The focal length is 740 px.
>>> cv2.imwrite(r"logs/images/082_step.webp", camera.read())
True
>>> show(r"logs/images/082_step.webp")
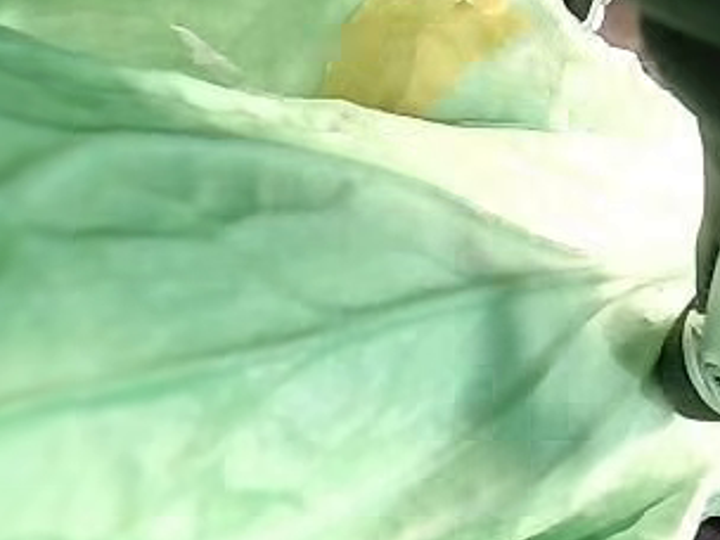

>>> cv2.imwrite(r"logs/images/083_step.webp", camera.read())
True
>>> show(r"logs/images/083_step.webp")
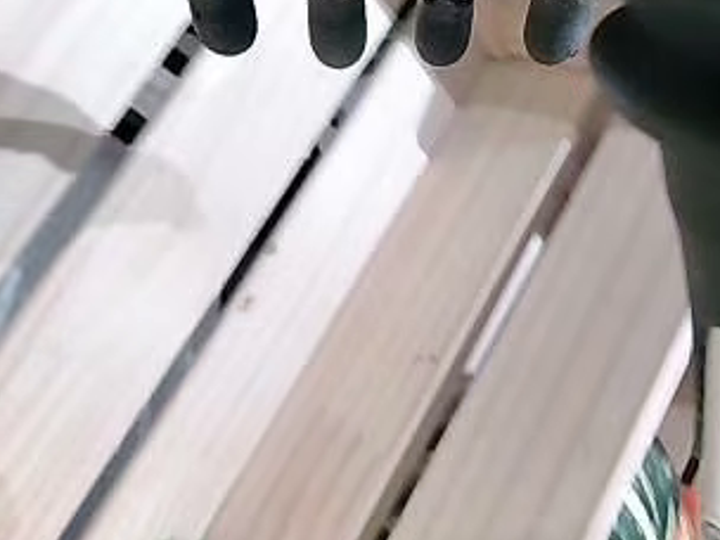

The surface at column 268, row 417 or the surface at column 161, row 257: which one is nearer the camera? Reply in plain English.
The surface at column 161, row 257 is nearer the lens.
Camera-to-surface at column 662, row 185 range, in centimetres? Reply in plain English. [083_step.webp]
30.9 cm or so.
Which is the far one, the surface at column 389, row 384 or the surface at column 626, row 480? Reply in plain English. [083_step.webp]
Farther: the surface at column 389, row 384
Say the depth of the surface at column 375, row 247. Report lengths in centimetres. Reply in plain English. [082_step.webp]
The surface at column 375, row 247 sits about 10.1 cm away.
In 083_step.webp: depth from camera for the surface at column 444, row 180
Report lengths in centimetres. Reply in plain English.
The surface at column 444, row 180 sits about 35.6 cm away.
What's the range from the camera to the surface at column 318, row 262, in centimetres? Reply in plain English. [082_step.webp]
Maybe 10.0 cm.
